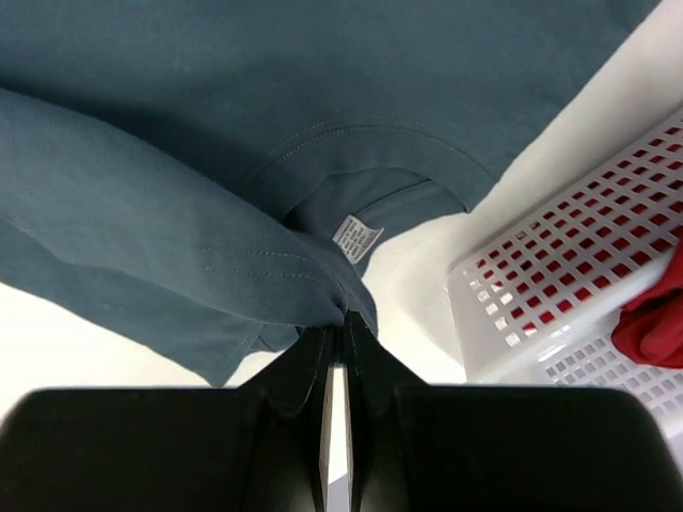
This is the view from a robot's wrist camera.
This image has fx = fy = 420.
- I want to know how far point (x=549, y=67) is from the camera.
- roughly 0.220 metres
- If I'm looking through this camera, how far away is point (x=614, y=369)?
- roughly 0.381 metres
- Distance of point (x=415, y=257) from the lens?
- roughly 0.295 metres
- Say how far point (x=232, y=109) is from point (x=549, y=67).
- roughly 0.166 metres
